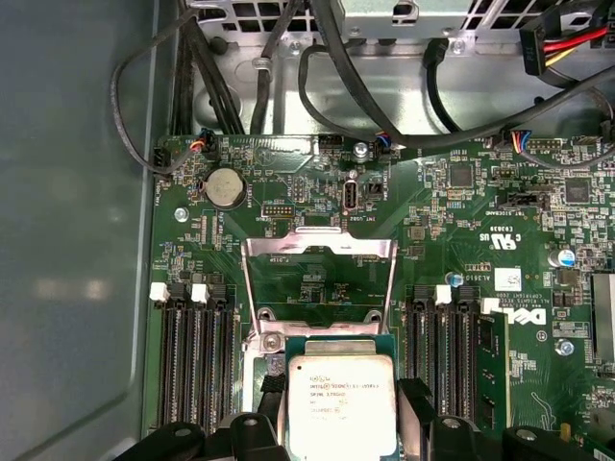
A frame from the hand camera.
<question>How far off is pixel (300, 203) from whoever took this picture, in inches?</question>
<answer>7.9 in</answer>
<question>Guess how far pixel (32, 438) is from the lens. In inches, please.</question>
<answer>5.0 in</answer>
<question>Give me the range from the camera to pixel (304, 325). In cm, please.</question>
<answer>18.6 cm</answer>
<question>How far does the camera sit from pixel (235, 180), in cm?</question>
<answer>19.8 cm</answer>
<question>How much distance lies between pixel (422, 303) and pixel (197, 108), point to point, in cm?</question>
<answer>16.8 cm</answer>
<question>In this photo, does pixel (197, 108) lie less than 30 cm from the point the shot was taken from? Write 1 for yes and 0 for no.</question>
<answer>1</answer>
